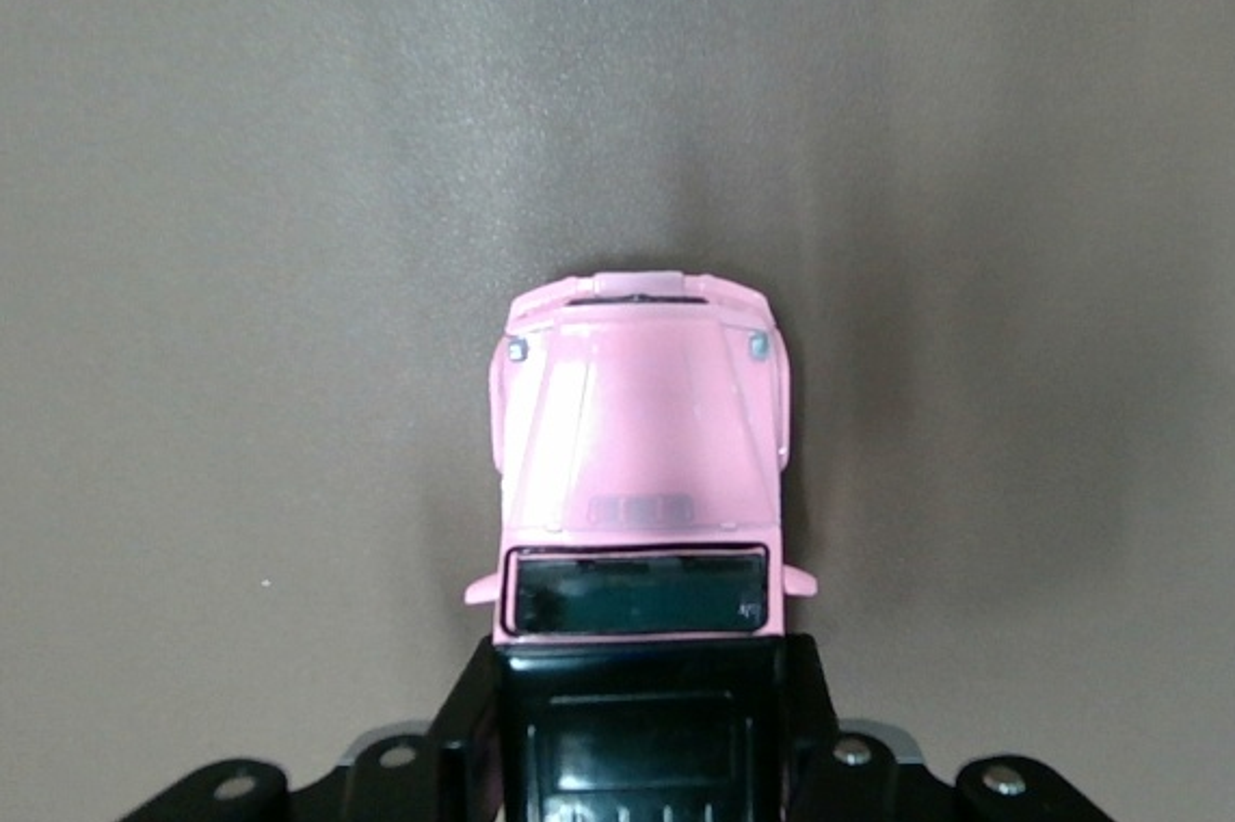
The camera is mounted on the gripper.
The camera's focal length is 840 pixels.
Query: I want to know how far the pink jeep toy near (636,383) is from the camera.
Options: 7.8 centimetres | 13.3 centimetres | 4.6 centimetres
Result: 13.3 centimetres
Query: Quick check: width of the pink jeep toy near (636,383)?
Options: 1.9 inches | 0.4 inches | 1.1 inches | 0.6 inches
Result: 1.9 inches
